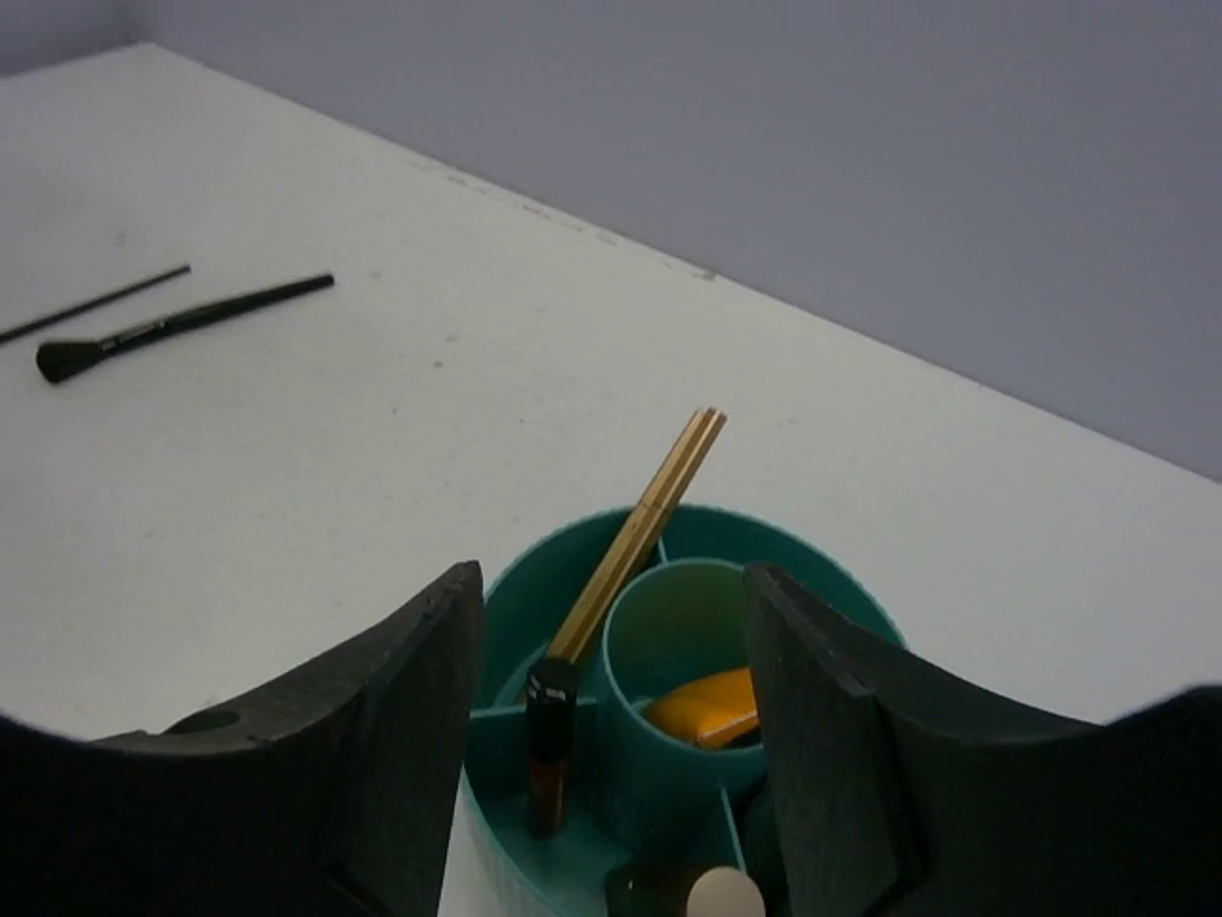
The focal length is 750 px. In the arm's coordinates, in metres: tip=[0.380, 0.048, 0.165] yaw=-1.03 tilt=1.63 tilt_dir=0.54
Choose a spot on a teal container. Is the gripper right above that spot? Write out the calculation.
Teal container: pixel (652, 793)
Where the gripper would land: (568, 856)
Gap right in the picture ≈ 0.021 m
Gap up in the picture ≈ -0.003 m
Picture right, in the arm's axes = (cos(yaw), sin(yaw)) = (cos(-1.03), sin(-1.03)) = (0.515, -0.857)
Picture up, in the arm's axes = (-sin(yaw), cos(yaw)) = (0.857, 0.515)
Move = gap right * picture right + gap up * picture up = 0.021 * (0.515, -0.857) + (-0.003) * (0.857, 0.515) = (0.008, -0.020) m
Target = tip + move = (0.380, 0.048) + (0.008, -0.020) = (0.388, 0.028) m
Length of the move = sqrt(0.008^2 + (-0.020)^2) = 0.022 m
Lined up (within 0.02 m)? 0.022 >= 0.02, so no
